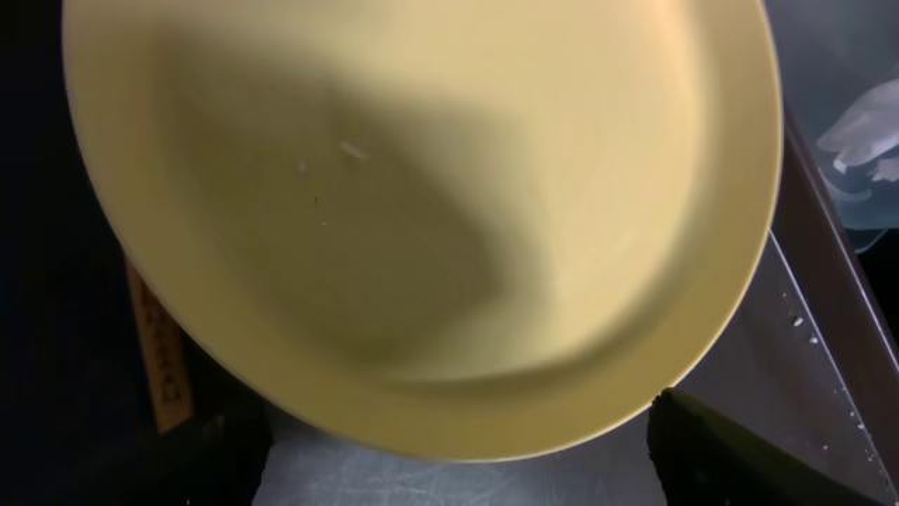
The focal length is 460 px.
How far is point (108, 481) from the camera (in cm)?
6.0
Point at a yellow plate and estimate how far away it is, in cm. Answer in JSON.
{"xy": [436, 191], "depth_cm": 12.6}
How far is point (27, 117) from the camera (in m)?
0.097
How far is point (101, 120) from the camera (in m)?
0.088
